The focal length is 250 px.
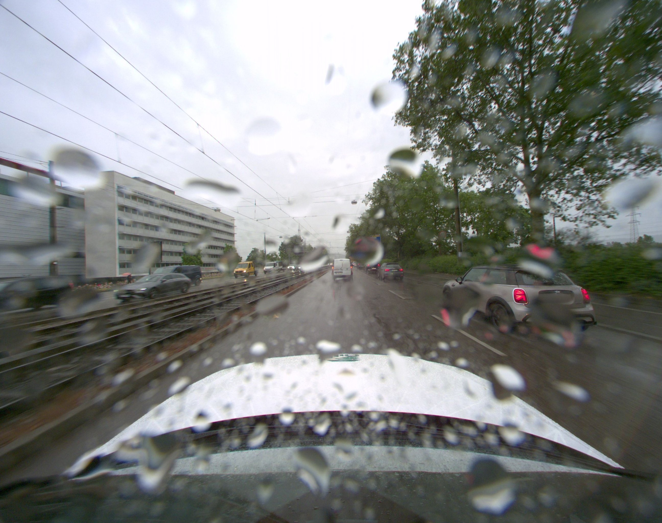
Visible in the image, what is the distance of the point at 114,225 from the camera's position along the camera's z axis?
57.9m

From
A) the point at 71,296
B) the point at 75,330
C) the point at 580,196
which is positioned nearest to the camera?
the point at 75,330

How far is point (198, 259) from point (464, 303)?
160ft

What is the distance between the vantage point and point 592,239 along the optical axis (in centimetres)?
1204

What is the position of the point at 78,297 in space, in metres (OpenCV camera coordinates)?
(-13.80, 1.96, 13.29)

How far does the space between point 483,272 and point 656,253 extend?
7.51m

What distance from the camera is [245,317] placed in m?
6.66

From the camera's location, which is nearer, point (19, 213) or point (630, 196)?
point (630, 196)

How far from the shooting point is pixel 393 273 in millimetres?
19569

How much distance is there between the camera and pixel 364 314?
23.7 ft

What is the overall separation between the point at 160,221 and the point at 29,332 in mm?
78166

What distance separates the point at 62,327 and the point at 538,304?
13.3 m

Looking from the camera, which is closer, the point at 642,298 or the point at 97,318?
the point at 642,298

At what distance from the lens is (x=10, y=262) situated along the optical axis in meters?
52.2

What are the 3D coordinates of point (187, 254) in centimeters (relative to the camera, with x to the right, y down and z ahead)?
(-2690, -101, 4510)

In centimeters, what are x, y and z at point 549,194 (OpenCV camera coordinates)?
(1399, -425, 1619)

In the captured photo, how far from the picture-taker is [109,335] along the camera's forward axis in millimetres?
6475

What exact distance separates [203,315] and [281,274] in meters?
28.8

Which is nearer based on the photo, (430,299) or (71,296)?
(430,299)

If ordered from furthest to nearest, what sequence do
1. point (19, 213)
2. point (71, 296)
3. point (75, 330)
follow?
1. point (19, 213)
2. point (71, 296)
3. point (75, 330)

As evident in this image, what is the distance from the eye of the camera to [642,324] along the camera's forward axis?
18.1ft

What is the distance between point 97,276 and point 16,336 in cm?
6929

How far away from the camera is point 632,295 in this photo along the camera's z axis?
8.47 meters
